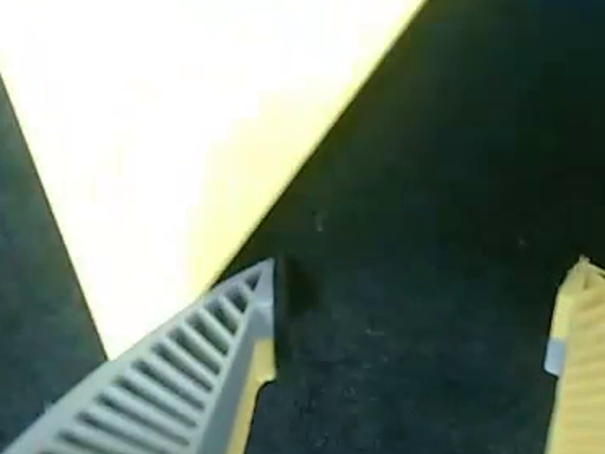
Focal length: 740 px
**what depth is the yellow triangle at (220,48) at
Use cm.**
10.1 cm

**Report the depth value at the spot at pixel (314,23). Use cm.**
9.9 cm

**Say how far the spot at pixel (77,212) is from the yellow triangle at (220,48). Use cm.**
3.5 cm

